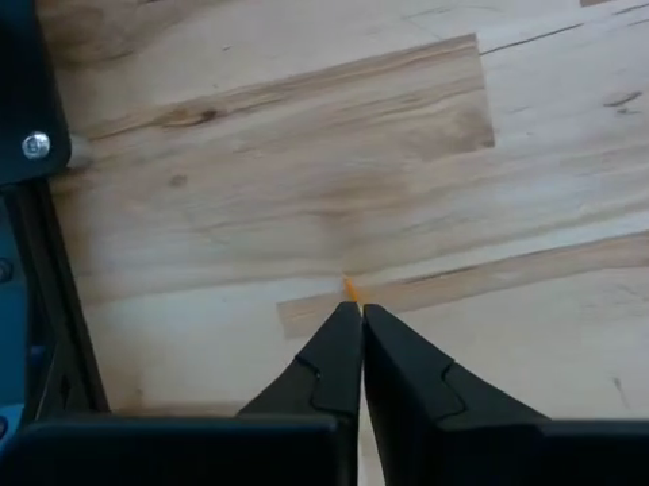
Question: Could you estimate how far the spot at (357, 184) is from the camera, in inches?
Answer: 6.9 in

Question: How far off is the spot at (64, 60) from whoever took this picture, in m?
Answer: 0.170 m

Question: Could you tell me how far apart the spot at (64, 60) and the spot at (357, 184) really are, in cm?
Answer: 12.6 cm

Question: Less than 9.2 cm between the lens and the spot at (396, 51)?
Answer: No

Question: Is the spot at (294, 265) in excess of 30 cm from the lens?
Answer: No

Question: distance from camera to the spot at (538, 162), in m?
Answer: 0.175 m

